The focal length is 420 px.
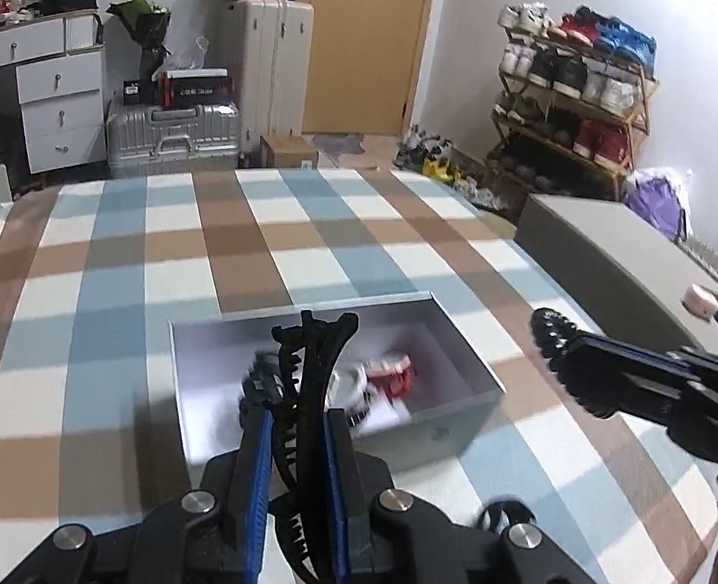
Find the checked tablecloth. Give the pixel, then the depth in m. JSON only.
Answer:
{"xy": [91, 289], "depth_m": 0.323}

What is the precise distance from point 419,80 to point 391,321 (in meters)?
2.46

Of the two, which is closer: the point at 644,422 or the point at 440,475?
the point at 440,475

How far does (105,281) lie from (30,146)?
56.61 inches

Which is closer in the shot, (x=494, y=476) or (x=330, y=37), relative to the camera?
(x=494, y=476)

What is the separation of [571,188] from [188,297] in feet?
5.10

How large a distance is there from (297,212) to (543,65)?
4.512ft

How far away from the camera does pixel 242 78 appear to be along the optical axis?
1449 millimetres

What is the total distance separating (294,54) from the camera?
147.9cm

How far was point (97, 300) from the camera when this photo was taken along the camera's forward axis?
31.5 cm

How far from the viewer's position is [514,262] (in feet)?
1.68

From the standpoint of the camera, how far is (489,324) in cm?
39.6

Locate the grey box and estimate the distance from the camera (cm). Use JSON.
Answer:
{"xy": [459, 419], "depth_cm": 22.9}

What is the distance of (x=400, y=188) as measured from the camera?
24.89 inches

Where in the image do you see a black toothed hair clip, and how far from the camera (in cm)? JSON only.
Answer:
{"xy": [306, 392], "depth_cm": 12.2}

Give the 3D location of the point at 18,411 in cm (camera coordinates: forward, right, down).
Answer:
(20.9, -23.1, 8.0)

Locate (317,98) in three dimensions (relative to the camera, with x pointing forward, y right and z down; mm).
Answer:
(2177, -204, -1090)

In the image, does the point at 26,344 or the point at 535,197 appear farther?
the point at 535,197

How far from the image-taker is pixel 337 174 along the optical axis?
631mm

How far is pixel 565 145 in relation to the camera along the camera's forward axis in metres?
1.41
